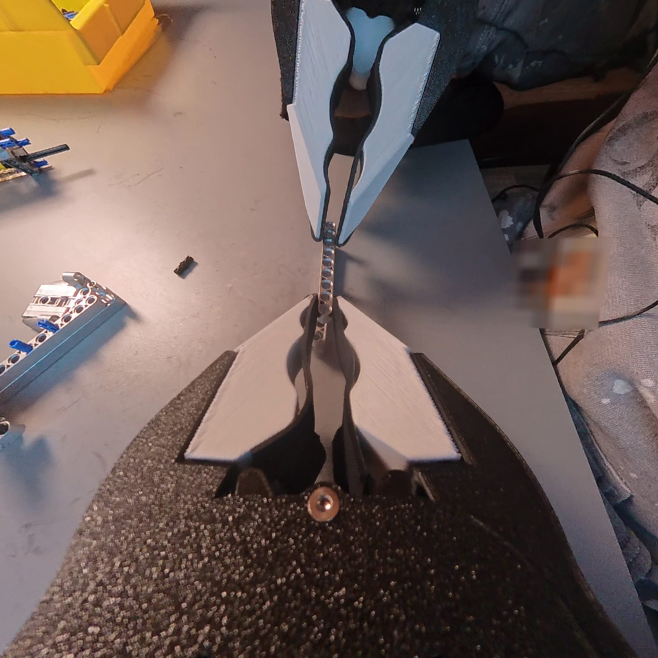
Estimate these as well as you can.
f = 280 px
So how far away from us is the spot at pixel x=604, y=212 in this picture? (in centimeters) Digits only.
15.8
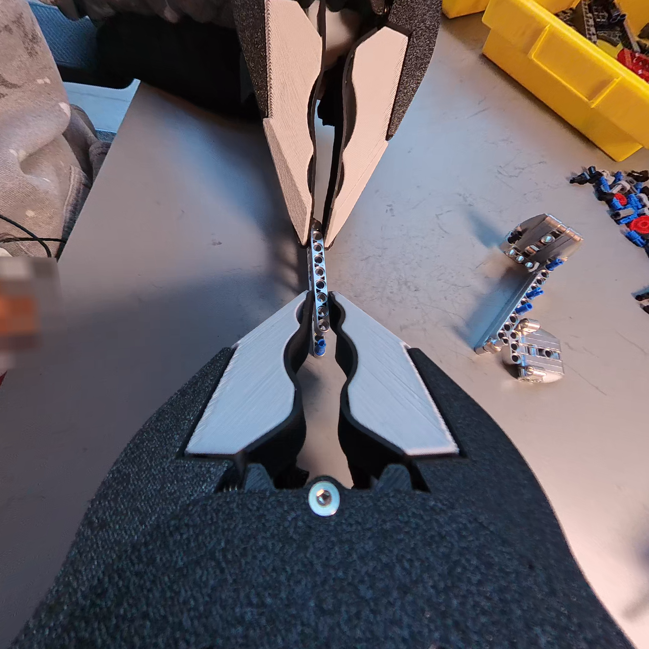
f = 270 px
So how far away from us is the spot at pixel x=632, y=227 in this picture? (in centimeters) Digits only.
23.7
